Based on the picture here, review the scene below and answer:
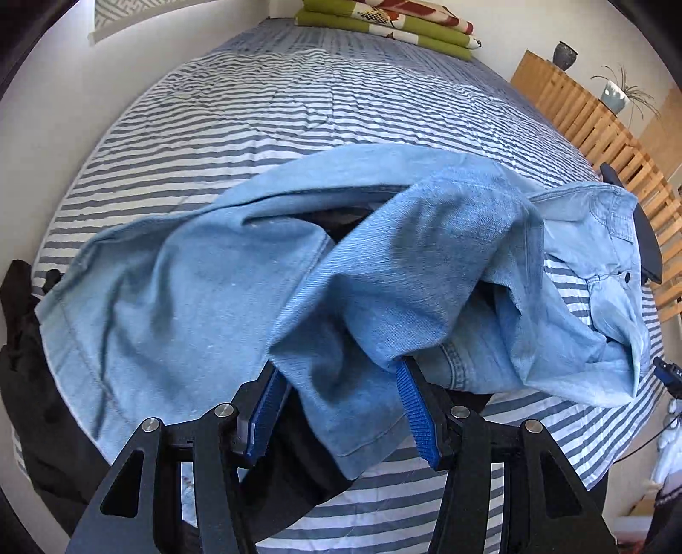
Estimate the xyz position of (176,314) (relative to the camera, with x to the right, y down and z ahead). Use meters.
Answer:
(-0.108, 0.015, 0.149)

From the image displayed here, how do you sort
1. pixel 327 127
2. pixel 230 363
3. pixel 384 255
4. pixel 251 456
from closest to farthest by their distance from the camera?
pixel 251 456, pixel 384 255, pixel 230 363, pixel 327 127

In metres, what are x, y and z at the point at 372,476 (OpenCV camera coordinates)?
(0.023, 0.136, 0.159)

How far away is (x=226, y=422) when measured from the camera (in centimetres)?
6.8

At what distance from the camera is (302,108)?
341 millimetres

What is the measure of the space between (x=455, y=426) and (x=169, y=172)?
36.5 centimetres

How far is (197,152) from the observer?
0.275 m

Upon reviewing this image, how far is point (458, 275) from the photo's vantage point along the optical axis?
0.114 metres

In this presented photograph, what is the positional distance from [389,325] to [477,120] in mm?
564

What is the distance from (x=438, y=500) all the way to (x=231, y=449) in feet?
0.623

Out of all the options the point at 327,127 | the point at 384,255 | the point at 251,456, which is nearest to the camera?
the point at 251,456

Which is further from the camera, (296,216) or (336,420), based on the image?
(296,216)

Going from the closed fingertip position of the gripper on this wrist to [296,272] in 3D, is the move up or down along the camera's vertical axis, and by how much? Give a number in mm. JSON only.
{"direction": "up", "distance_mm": 47}

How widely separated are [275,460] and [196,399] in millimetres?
59

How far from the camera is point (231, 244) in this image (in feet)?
0.533

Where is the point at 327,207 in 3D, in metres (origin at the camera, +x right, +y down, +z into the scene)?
(-0.009, -0.059, 0.177)

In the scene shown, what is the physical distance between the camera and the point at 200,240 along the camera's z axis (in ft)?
0.532

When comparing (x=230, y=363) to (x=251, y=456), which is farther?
(x=230, y=363)

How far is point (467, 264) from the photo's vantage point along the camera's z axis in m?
0.114

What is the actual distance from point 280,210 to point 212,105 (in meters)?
0.375

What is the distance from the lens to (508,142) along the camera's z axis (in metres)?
0.410

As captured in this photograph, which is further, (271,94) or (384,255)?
(271,94)

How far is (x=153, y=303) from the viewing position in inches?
5.82

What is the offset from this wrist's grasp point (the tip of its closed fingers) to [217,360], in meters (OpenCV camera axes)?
(-0.073, 0.006, 0.010)

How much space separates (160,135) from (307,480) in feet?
1.550

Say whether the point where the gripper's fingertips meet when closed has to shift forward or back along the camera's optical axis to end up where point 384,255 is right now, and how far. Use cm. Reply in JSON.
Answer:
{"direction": "back", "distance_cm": 3.0}

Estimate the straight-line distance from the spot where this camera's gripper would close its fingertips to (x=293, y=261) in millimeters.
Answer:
69
